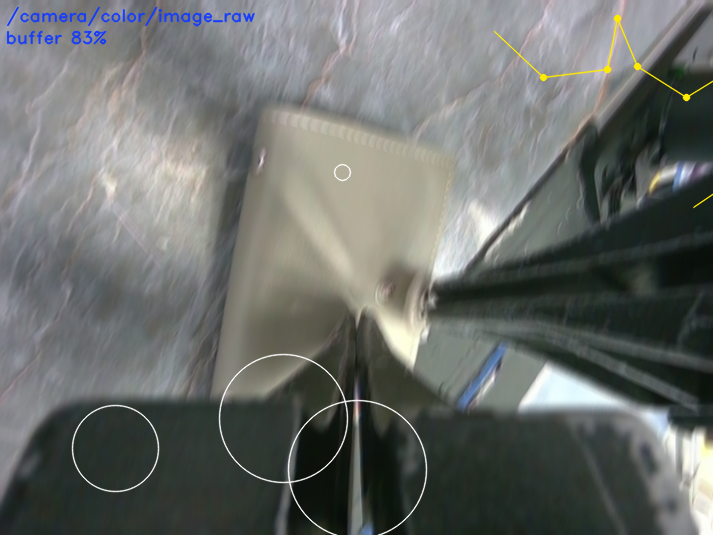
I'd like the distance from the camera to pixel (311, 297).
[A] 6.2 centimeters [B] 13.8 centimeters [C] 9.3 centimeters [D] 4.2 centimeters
B

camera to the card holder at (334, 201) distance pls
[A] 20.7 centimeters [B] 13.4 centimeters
B

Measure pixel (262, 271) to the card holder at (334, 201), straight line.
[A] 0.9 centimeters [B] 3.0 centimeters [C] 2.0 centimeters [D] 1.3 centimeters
B

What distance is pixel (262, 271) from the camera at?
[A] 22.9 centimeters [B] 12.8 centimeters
B

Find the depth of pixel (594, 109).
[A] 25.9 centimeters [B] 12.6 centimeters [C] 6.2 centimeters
A

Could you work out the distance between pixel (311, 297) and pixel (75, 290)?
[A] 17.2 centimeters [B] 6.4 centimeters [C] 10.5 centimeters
B

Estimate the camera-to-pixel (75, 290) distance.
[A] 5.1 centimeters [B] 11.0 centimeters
B

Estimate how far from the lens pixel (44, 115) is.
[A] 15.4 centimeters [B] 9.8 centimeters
B

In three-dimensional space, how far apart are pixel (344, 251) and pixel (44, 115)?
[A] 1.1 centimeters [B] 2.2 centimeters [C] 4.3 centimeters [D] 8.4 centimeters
D

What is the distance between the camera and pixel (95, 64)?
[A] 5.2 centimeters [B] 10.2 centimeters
B

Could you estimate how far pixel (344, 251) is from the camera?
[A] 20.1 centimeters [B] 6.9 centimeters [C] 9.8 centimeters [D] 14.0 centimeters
D

